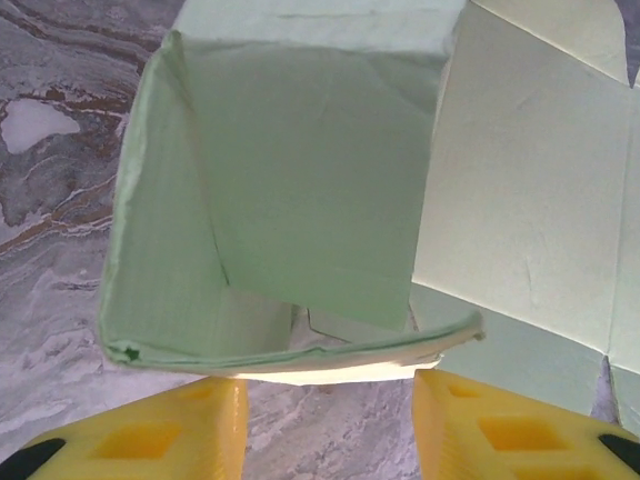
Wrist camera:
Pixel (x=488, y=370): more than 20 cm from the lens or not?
no
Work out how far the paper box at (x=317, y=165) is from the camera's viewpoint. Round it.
7 cm
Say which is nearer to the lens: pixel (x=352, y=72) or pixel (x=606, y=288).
pixel (x=352, y=72)
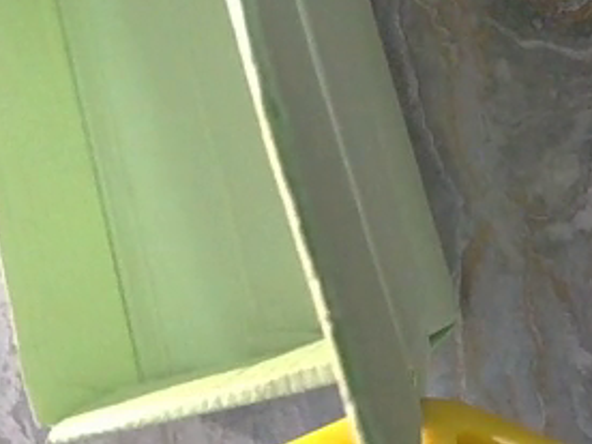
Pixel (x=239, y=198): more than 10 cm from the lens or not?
yes
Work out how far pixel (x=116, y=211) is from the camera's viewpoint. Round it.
26 cm
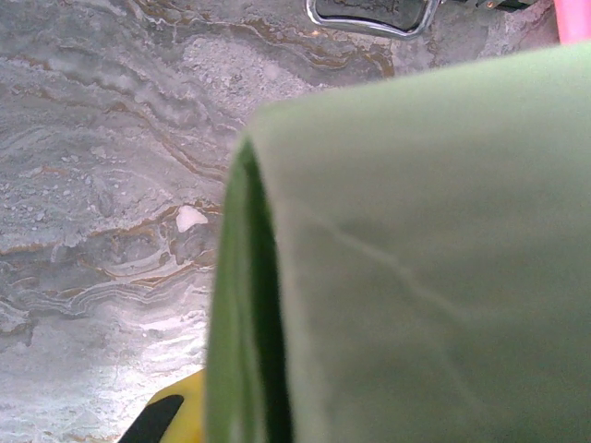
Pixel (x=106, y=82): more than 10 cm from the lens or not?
yes
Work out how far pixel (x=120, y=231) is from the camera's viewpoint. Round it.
25 cm
